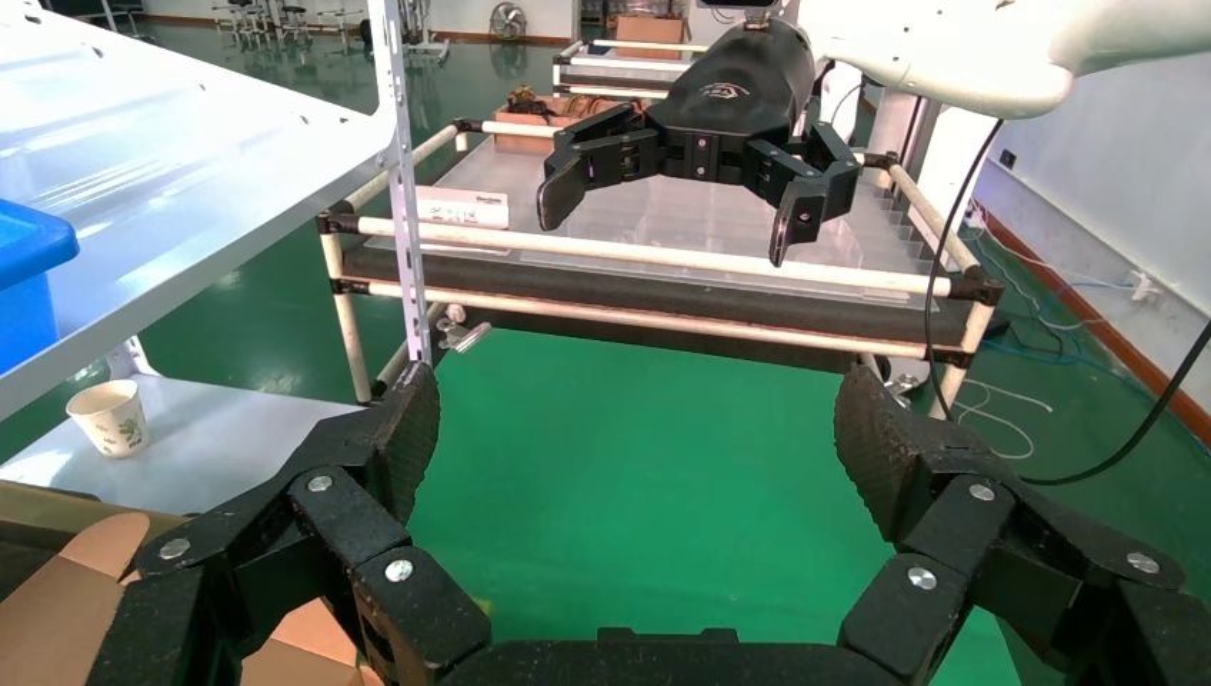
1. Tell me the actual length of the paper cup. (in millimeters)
94
